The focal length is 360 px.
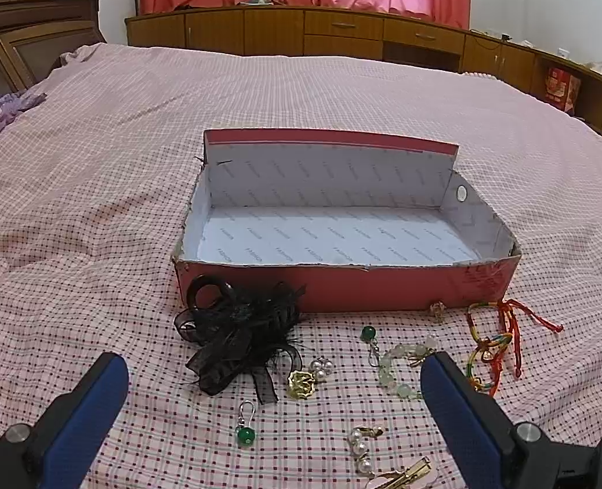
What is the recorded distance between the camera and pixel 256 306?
0.710ft

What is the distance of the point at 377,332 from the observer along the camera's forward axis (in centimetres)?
24.6

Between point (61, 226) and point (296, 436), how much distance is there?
0.984ft

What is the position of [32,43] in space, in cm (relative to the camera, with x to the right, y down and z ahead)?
(-92.0, -73.3, 83.8)

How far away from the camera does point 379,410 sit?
7.50 inches

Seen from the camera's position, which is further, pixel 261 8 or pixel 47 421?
pixel 261 8

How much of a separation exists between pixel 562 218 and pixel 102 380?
0.52 meters

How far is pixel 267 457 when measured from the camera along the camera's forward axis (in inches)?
6.42

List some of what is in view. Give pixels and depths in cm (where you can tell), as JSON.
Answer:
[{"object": "gold brooch", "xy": [303, 383], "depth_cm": 20.6}, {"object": "empty red cardboard box", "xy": [334, 288], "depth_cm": 24.3}, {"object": "black hair bow", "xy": [239, 336], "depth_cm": 19.9}, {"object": "pale bead bracelet", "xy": [395, 365]}]

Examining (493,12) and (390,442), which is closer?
(390,442)

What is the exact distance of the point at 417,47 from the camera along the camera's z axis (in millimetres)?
2048

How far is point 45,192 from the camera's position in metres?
0.37

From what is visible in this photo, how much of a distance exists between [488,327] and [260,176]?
0.26m

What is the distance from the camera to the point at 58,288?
0.25m

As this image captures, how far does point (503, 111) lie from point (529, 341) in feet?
2.85

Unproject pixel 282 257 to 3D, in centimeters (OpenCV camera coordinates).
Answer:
(-1.6, 1.1, 31.2)

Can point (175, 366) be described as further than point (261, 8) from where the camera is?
No

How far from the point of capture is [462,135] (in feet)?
2.02
